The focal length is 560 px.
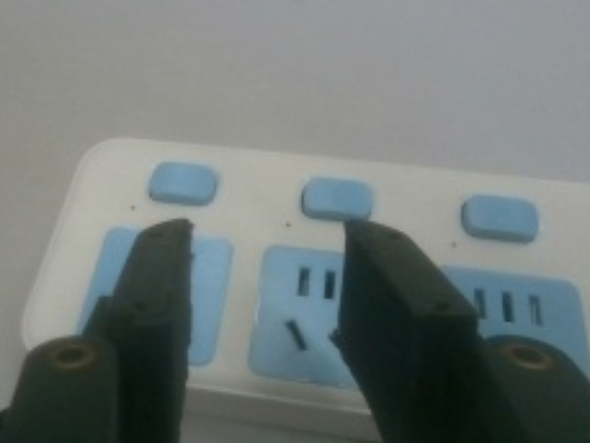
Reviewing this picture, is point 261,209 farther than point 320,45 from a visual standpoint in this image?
No

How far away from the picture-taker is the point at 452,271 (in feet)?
0.475

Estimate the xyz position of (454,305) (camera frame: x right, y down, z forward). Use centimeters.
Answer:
(2.0, 1.1, 7.6)

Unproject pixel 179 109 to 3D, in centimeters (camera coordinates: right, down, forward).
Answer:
(-4.4, -4.2, 20.6)

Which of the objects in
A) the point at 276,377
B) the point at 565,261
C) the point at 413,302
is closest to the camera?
the point at 413,302

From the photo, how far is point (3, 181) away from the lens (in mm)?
183

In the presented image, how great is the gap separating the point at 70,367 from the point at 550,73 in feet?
0.713

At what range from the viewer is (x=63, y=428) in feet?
0.177

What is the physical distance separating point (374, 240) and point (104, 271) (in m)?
0.076

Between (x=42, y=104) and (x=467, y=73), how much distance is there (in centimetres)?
16.3

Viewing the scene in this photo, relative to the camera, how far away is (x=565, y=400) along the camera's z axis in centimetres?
6.5

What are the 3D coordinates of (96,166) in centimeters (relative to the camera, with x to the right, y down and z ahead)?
(-5.7, -1.6, 15.5)

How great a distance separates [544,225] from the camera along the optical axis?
15.4cm

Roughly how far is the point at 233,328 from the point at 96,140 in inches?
3.99

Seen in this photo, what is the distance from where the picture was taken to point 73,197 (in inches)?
5.88

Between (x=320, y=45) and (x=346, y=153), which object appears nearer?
(x=346, y=153)

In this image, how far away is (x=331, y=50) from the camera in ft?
0.744

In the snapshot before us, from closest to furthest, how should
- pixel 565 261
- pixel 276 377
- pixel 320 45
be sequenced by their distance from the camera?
1. pixel 276 377
2. pixel 565 261
3. pixel 320 45

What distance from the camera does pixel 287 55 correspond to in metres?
0.224

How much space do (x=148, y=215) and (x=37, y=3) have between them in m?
0.146

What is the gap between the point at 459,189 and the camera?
159 mm

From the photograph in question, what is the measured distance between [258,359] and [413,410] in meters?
0.059

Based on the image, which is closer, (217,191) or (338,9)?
(217,191)
